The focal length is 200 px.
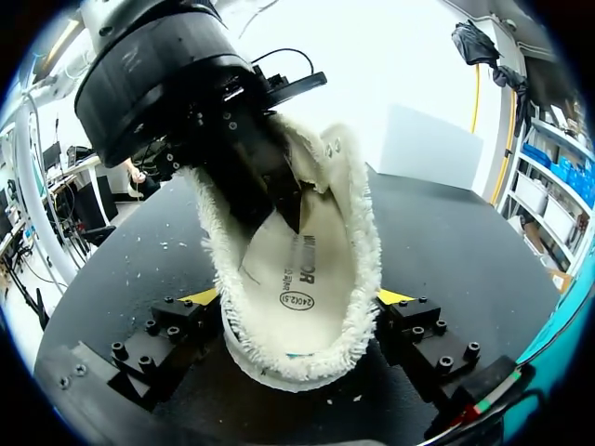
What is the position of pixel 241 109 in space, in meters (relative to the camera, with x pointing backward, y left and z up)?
(-0.097, 0.033, 0.064)

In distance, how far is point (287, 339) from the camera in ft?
0.247

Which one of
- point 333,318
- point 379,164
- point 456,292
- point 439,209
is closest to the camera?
point 333,318

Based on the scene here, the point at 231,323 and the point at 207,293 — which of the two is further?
the point at 207,293

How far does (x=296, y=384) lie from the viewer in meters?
0.061

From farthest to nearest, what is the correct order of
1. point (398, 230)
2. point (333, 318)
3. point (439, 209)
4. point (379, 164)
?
point (379, 164)
point (439, 209)
point (398, 230)
point (333, 318)

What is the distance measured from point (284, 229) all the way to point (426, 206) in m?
0.231

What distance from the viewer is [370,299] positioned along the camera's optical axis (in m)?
0.074

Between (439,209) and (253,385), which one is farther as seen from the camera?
(439,209)

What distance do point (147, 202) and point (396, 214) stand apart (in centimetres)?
34.3

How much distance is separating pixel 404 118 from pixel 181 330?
16.13 inches

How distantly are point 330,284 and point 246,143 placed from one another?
0.311 feet

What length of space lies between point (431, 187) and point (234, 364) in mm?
410

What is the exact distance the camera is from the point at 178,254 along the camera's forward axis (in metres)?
0.146

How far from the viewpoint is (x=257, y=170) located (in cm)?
12.1

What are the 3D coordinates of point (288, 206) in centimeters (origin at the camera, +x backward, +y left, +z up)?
(-13.6, 0.6, 0.9)

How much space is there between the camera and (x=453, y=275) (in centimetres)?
13.3

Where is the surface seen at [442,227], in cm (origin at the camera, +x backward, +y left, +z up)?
(-20.2, -18.4, -0.9)

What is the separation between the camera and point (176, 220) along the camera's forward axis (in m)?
0.188

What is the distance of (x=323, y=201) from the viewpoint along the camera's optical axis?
0.460 ft

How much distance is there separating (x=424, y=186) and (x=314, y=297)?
344 mm

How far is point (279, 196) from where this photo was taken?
132 millimetres
